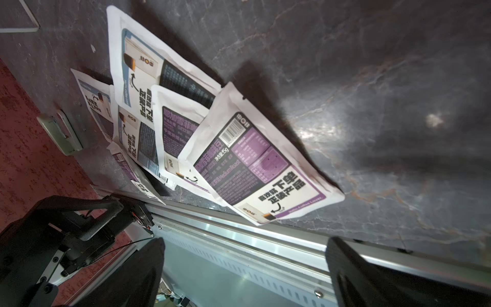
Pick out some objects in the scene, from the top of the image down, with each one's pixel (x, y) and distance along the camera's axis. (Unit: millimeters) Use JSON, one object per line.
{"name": "white purple coffee packet", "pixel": [177, 116], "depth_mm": 156}
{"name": "white purple coffee packet", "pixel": [250, 168], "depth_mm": 142}
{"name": "white purple coffee packet", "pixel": [136, 176], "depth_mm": 277}

